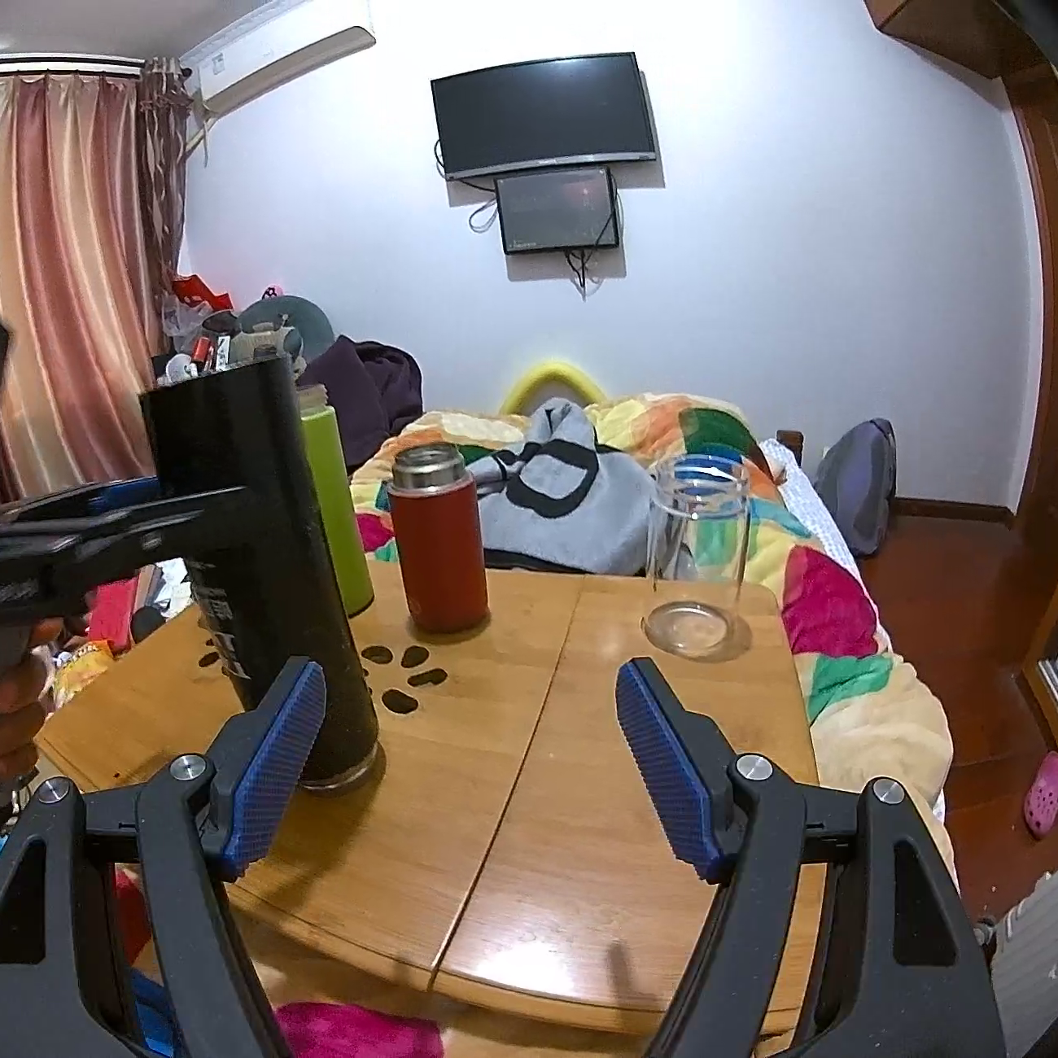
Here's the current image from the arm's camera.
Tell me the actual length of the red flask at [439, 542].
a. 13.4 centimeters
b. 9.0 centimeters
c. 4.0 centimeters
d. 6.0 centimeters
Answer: a
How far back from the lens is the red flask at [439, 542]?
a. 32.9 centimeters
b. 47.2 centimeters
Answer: a
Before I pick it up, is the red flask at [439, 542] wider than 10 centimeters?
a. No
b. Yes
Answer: a
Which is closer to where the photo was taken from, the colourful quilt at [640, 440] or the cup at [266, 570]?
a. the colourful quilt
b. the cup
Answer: b
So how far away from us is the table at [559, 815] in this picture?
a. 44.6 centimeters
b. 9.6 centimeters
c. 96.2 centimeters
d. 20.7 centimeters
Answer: d
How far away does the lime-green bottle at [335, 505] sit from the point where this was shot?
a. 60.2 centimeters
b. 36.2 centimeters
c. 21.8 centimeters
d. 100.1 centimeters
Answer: b
